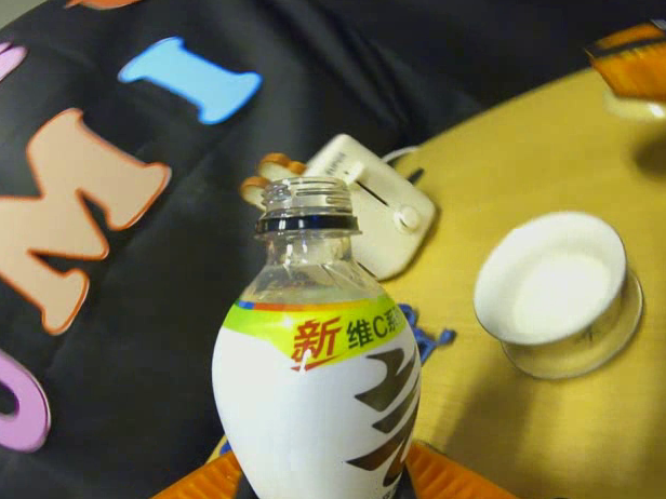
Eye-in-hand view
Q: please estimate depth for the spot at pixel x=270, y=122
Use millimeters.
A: 707 mm
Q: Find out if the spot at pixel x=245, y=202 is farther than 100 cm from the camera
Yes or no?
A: No
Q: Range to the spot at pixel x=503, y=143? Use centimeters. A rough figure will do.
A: 48 cm
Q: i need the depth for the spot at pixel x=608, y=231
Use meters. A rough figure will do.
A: 0.15 m
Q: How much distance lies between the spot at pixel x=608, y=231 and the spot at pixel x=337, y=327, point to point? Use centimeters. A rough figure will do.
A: 17 cm
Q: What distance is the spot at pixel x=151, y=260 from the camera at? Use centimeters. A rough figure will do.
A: 56 cm
